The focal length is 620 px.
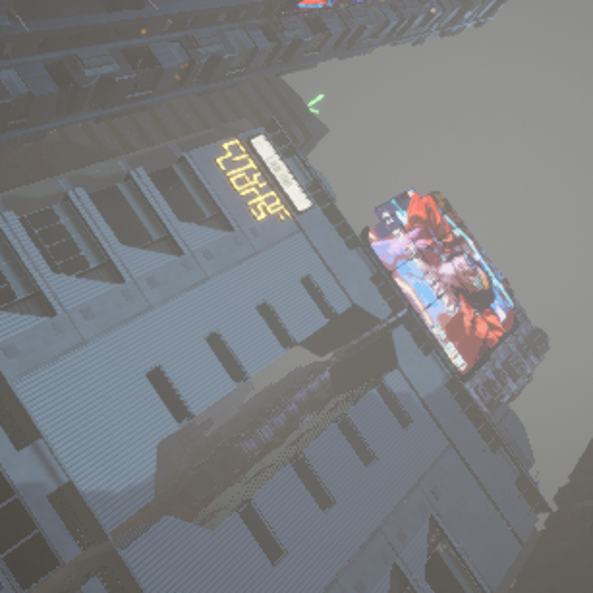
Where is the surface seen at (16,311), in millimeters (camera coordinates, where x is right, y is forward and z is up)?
(-20133, 46040, -1003)

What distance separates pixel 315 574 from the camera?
1917 inches

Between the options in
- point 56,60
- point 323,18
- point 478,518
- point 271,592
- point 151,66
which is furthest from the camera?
point 323,18

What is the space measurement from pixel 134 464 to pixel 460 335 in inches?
1489

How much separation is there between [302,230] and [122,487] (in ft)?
97.2

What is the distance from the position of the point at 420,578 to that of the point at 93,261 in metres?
37.9

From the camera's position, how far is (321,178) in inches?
2971

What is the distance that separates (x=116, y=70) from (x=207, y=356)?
25187mm

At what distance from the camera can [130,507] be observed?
44.2m

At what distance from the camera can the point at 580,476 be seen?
7415cm

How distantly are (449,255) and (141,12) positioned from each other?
137ft

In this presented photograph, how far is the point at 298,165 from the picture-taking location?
216 feet

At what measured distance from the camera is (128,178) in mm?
55446

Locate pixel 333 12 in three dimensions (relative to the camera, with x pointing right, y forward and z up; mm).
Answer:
(4515, 71720, 33810)

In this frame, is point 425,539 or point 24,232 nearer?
point 24,232

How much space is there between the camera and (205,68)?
60289 millimetres

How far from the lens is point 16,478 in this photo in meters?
41.4

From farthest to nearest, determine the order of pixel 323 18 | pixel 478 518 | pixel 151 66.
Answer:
pixel 323 18, pixel 478 518, pixel 151 66

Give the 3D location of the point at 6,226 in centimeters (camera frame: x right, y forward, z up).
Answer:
(-2167, 4761, 535)

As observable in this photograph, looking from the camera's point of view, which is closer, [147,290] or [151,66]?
[147,290]

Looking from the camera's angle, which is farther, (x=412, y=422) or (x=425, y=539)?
(x=412, y=422)

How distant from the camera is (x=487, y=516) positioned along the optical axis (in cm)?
5936

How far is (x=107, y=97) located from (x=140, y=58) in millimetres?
4551
